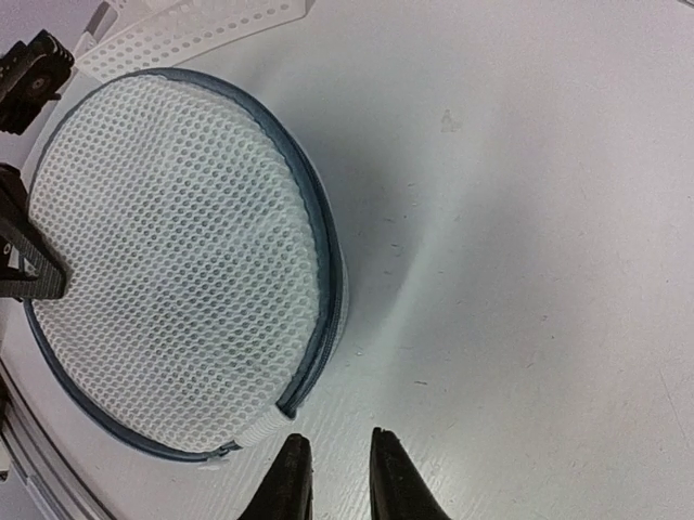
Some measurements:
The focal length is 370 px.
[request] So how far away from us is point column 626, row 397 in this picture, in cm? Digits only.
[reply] 16.9
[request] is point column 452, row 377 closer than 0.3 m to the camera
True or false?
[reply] True
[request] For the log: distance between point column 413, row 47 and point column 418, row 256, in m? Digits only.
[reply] 0.185
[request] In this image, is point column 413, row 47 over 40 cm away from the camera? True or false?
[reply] False
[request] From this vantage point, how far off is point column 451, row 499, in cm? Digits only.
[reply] 18.6
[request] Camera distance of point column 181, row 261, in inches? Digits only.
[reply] 5.6
